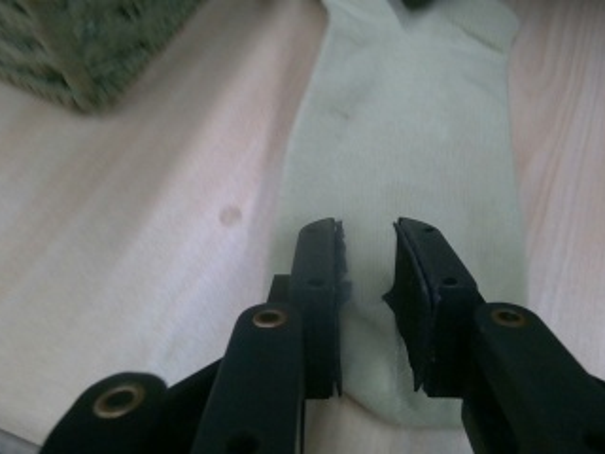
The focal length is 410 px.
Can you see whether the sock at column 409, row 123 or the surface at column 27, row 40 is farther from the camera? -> the sock at column 409, row 123
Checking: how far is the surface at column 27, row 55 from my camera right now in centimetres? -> 11.5 cm
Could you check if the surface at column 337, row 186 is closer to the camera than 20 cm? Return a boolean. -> true
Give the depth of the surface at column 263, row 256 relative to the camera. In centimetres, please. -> 11.6 cm
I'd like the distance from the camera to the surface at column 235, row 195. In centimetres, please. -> 12.4 cm
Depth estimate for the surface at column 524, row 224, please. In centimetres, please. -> 13.0 cm
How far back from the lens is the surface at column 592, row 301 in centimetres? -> 12.0 cm
